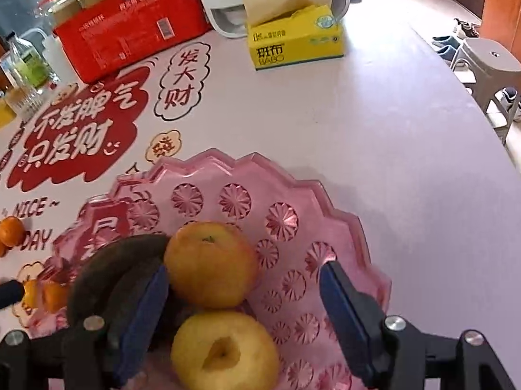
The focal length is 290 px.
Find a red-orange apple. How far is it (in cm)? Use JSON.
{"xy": [211, 270], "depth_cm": 18.0}
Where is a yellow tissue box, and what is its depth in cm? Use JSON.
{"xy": [297, 40], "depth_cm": 35.4}
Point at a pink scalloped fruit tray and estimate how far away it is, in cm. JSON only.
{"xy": [290, 222], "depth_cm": 21.0}
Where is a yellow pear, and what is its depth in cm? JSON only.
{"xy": [223, 356], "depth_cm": 15.6}
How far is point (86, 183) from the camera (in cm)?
35.9
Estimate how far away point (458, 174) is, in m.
0.24
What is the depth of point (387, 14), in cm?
43.2
